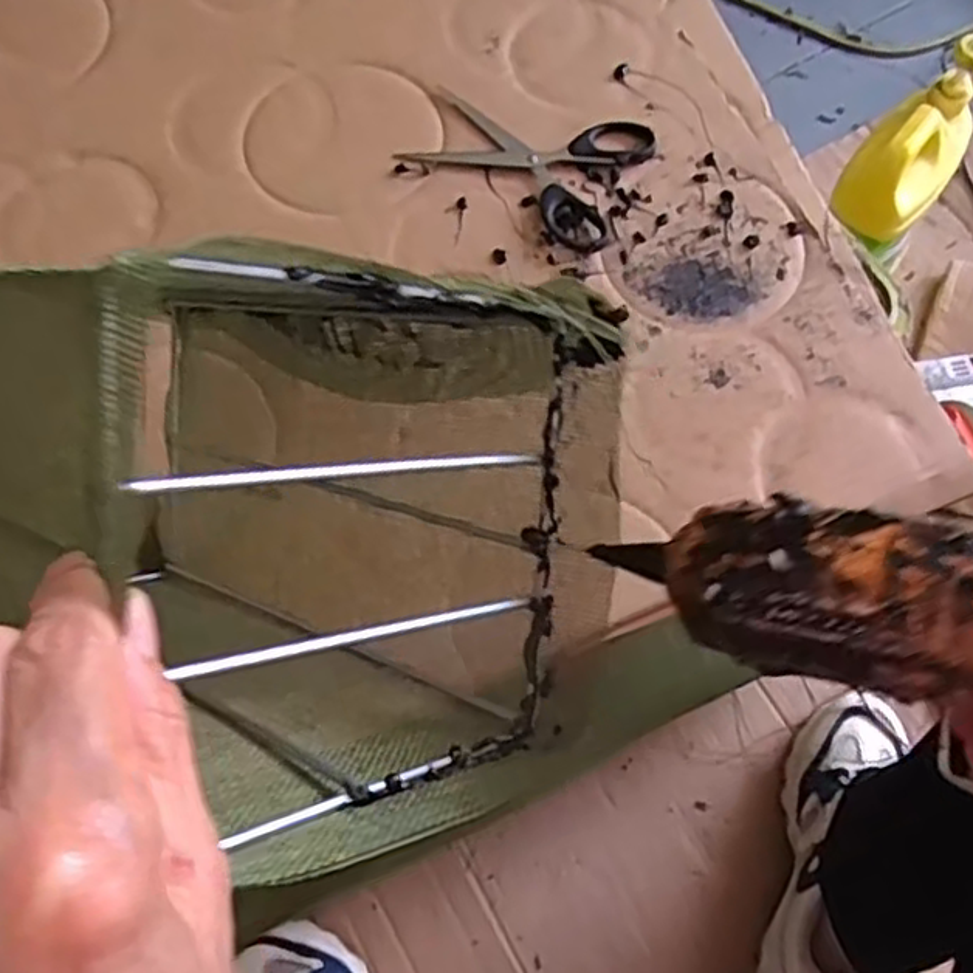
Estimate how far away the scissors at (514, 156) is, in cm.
56.9
